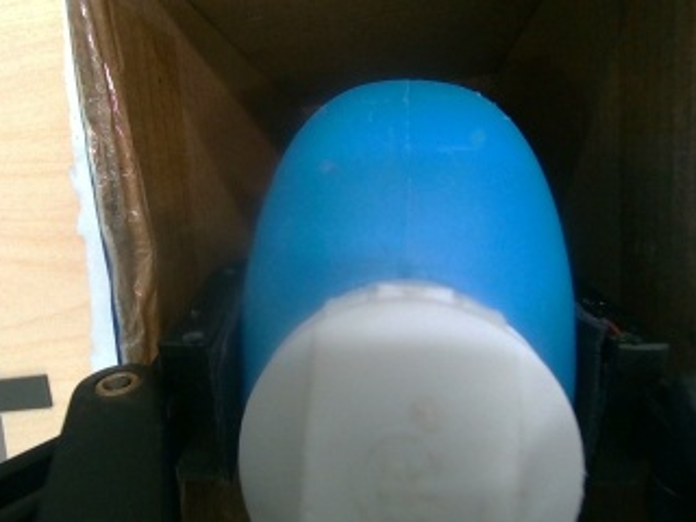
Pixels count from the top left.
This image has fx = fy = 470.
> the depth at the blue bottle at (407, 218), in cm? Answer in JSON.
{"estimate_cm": 6.5}
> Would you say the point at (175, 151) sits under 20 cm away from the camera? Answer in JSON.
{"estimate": true}
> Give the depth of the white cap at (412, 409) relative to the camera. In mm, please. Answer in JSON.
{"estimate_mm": 56}
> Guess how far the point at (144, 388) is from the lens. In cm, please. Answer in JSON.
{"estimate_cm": 6.5}
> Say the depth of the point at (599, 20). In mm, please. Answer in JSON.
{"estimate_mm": 104}
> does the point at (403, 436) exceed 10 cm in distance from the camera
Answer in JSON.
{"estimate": false}
